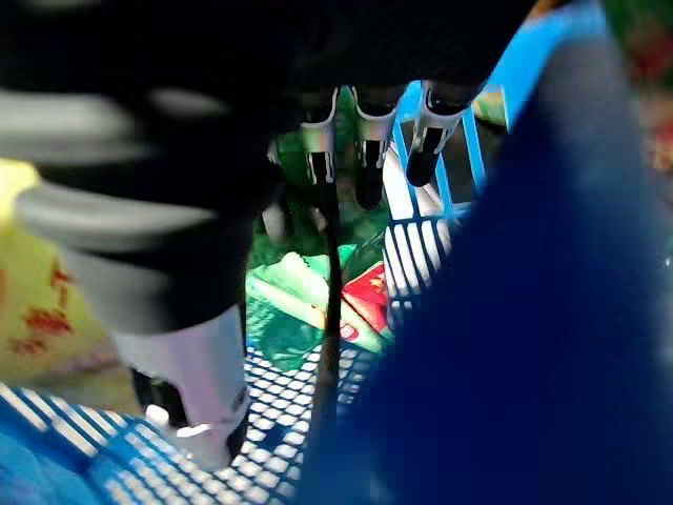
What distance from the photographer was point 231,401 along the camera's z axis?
0.285 ft

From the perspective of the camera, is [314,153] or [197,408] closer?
[197,408]

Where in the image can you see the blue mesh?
(421, 254)

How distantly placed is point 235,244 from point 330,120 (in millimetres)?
94

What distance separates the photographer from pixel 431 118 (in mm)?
129

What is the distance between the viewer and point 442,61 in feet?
0.242

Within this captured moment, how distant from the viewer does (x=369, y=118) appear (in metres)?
0.133

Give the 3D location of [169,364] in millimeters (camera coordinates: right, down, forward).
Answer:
(-32, 21, 71)

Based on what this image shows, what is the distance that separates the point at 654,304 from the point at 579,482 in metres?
0.064

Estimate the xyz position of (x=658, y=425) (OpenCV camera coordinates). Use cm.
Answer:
(8.7, 4.1, 8.4)

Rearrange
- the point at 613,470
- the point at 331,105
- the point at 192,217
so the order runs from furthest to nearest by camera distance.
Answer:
1. the point at 331,105
2. the point at 613,470
3. the point at 192,217

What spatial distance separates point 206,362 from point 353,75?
71 millimetres

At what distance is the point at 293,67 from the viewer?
0.058 m

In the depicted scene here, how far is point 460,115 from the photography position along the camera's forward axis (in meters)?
0.128

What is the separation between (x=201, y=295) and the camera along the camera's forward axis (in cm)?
6.4

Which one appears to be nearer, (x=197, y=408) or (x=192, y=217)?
(x=192, y=217)

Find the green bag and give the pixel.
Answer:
(300, 300)

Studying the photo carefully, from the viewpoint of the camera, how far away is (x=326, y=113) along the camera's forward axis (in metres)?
0.131

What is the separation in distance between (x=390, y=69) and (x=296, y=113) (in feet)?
0.090
